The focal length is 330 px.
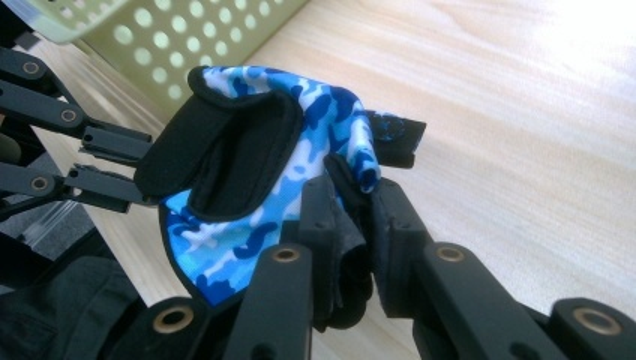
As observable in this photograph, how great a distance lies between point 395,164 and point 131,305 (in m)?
0.291

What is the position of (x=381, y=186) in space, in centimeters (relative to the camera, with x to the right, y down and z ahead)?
(1.8, 0.2, 8.9)

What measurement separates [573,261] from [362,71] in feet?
0.499

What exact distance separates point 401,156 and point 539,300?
8.4 cm

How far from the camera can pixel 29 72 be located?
4.94 inches

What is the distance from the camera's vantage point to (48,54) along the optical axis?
364 millimetres

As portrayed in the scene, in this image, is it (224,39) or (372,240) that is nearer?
(372,240)

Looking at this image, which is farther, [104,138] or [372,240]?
[104,138]

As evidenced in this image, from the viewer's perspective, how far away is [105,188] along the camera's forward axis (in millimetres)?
130

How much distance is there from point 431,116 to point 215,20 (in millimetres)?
154

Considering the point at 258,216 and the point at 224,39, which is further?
the point at 224,39

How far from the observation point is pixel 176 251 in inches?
3.51

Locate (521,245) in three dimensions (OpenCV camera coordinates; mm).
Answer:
(87, 28, 138)

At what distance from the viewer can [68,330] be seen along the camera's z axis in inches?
10.96

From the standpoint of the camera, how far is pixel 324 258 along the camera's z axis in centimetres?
7.2

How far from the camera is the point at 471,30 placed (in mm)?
203

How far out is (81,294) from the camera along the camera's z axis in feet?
0.970
